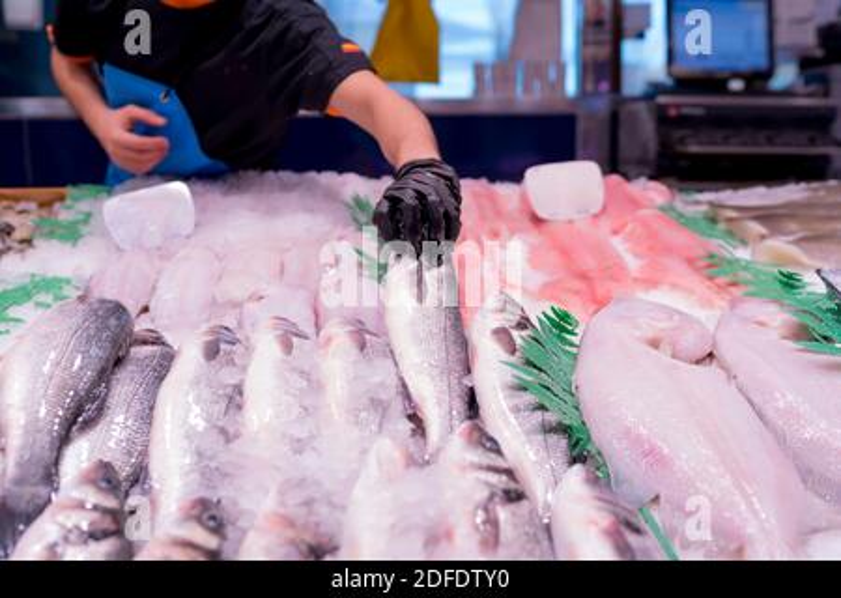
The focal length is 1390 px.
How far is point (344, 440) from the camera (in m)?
1.38
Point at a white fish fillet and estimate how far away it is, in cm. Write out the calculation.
Position in the image: (684, 434)
Edges: (597, 314), (778, 557)
Apparent span = √((778 − 597)² + (557 − 314)²) = 303 px
Actual span ≈ 30.2 cm
Distance from the camera = focal length × actual span ÷ apparent span = 1390 × 30.2 ÷ 303 = 138.5 cm
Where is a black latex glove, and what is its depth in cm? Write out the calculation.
Position in the image: (421, 204)
Edges: (384, 240), (455, 172)
Apparent span = √((455 − 384)² + (240 − 172)²) = 98 px
Actual span ≈ 12.1 cm
Distance from the camera = focal length × actual span ÷ apparent span = 1390 × 12.1 ÷ 98 = 171.6 cm
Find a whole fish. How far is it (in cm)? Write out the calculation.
Position in the image: (514, 402)
Edges: (488, 299), (548, 518)
Apparent span = √((548 − 488)² + (518 − 299)²) = 227 px
Actual span ≈ 23.5 cm
Distance from the camera = focal length × actual span ÷ apparent span = 1390 × 23.5 ÷ 227 = 143.9 cm
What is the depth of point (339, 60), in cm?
229.6
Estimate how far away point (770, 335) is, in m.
1.60
